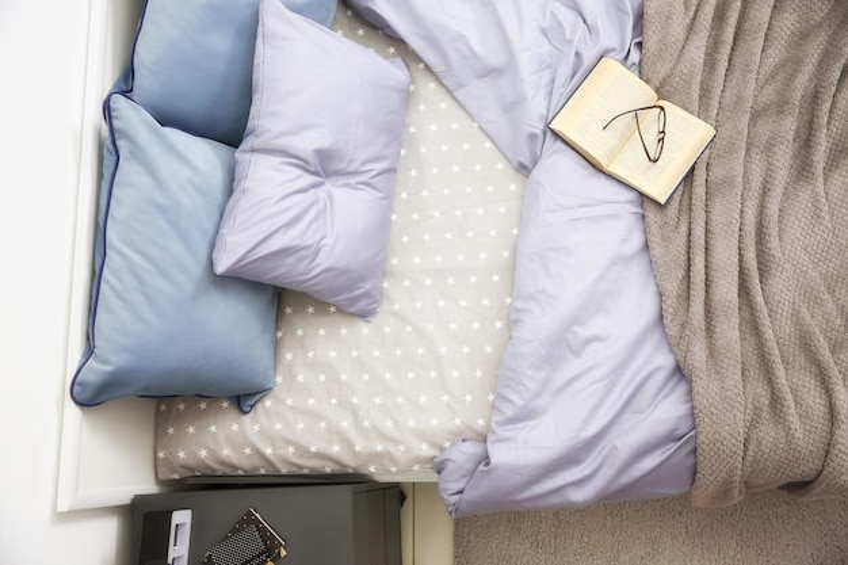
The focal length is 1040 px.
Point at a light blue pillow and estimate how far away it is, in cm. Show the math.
Position in the image: (168, 275)
Opposite edges: (141, 107), (187, 392)
Size in the image = √((187 − 141)² + (392 − 107)²) = 289 px
Real size ≈ 50.1 cm
Distance = focal length × real size / size in the image = 1040 × 50.1 / 289 = 180.3 cm
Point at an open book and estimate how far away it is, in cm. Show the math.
Position in the image: (631, 130)
Opposite edges: (572, 95), (691, 167)
Size in the image = √((691 − 572)² + (167 − 95)²) = 139 px
Real size ≈ 25.8 cm
Distance = focal length × real size / size in the image = 1040 × 25.8 / 139 = 193.0 cm
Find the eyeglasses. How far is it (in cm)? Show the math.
Position in the image: (640, 130)
Opposite edges: (634, 110), (661, 155)
Size in the image = √((661 − 634)² + (155 − 110)²) = 52 px
Real size ≈ 9.6 cm
Distance = focal length × real size / size in the image = 1040 × 9.6 / 52 = 192.0 cm
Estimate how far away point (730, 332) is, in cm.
179.3
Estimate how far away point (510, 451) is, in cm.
181.4
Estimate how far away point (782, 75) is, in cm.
191.0
